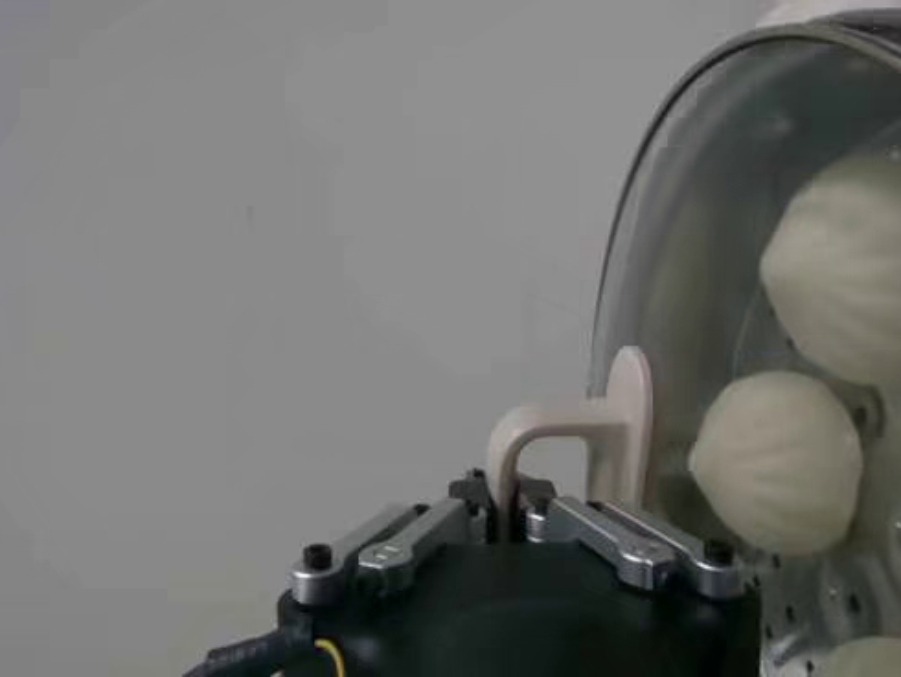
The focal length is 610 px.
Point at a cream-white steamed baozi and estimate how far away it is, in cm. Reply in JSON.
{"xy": [778, 447], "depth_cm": 23.7}
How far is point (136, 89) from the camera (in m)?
0.443
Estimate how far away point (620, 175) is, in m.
0.463
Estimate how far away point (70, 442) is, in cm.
46.7
